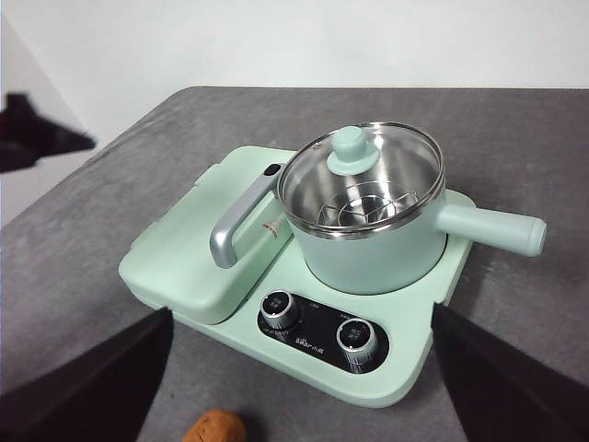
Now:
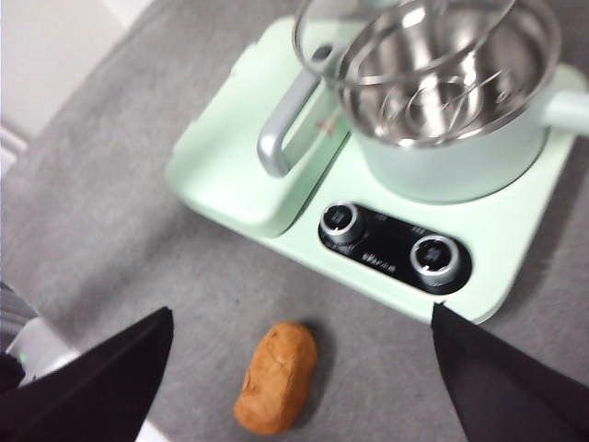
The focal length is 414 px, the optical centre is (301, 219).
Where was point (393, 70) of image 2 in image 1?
[329, 187]
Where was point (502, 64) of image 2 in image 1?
[408, 187]
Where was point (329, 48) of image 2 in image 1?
[278, 165]
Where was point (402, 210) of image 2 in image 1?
[332, 300]
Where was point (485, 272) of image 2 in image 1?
[399, 351]
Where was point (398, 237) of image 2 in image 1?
[327, 321]
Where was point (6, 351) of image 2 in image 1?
out of view
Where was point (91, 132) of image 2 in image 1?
[51, 233]
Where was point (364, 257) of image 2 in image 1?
[297, 341]
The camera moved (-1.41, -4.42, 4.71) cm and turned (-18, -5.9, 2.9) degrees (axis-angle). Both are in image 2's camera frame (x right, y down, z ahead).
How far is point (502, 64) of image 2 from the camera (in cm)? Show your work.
In image 1: (408, 187)
Lens distortion: small
Without the rotation = (408, 187) rotated by (18, 5.9, -2.9) degrees = (461, 37)
Disparity in x = 461 − 502 = -41 px
Pixels from centre = 461 − 301 = 160 px
Depth = (focal length × move right − pixels from centre × move ahead) / disparity = (414 × (-1.41) − 160 × 4.71) / (-41) = (-583.74 − 753.6) / (-41) = -1337.34 / (-41) = 32.6 cm
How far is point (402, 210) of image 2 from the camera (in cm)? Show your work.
In image 1: (332, 300)
Lens distortion: small
Without the rotation = (332, 300) rotated by (18, 5.9, -2.9) degrees = (376, 166)
Disparity in y = 166 − 210 = -44 px
Pixels from centre = 166 − 219 = -53 px
Depth = (focal length × move down − pixels from centre × move ahead) / disparity = (414 × (-4.42) − (-53) × 4.71) / (-44) = (-1829.88 − (-249.63)) / (-44) = -1580.25 / (-44) = 35.9 cm
